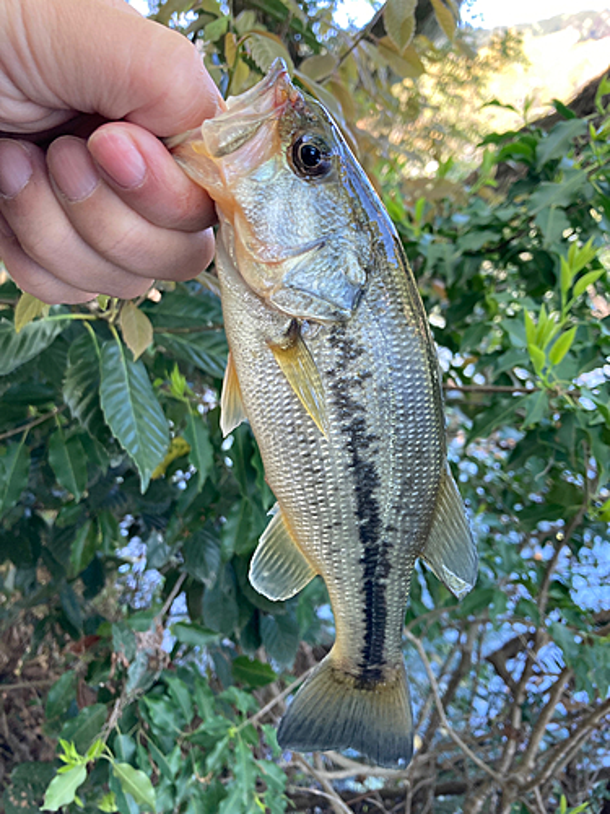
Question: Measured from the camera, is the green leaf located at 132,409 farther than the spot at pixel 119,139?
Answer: Yes

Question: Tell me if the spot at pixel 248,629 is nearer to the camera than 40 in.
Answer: Yes

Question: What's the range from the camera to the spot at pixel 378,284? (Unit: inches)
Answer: Close to 10.6 in.

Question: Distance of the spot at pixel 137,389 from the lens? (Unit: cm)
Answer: Looks like 34.3 cm.

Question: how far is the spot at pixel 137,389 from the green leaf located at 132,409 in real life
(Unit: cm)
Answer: They're about 1.3 cm apart.

